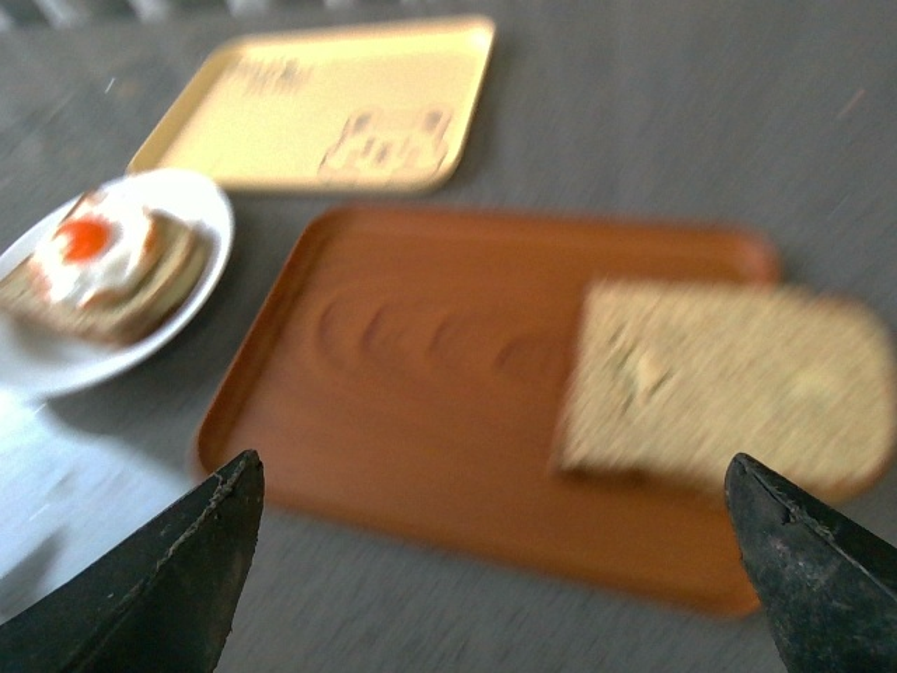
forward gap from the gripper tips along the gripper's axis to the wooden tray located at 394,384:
19.6 cm.
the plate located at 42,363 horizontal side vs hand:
Left.
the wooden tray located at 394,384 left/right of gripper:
Left.
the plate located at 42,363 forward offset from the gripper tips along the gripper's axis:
24.0 cm.
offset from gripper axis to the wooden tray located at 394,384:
4.0 cm to the left and 11.6 cm down.
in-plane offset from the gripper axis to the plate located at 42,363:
28.4 cm to the left and 13.0 cm down.
